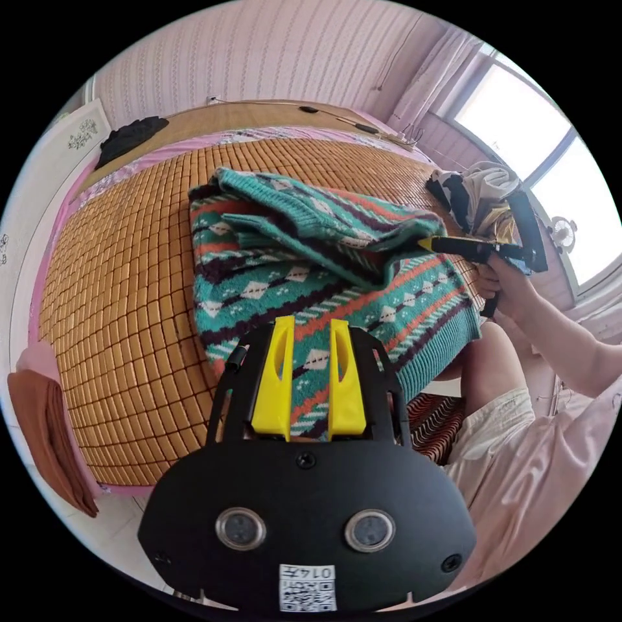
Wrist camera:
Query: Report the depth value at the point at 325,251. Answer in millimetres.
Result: ~275 millimeters
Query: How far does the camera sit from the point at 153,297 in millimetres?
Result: ~243 millimeters
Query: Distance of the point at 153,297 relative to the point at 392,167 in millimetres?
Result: ~971 millimeters
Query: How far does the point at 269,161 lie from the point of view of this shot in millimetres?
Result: ~425 millimeters
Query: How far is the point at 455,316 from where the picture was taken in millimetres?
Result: ~365 millimeters
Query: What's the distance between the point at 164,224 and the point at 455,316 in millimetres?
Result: ~700 millimeters
